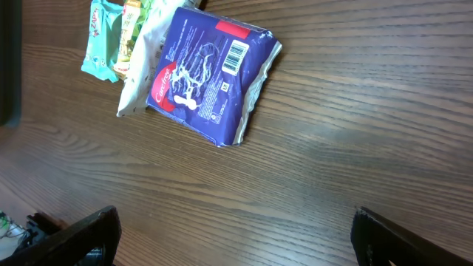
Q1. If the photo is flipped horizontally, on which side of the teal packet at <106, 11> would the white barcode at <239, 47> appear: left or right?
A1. left

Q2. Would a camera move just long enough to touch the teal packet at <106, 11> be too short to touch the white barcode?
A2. no

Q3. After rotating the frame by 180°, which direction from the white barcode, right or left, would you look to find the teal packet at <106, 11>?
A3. right

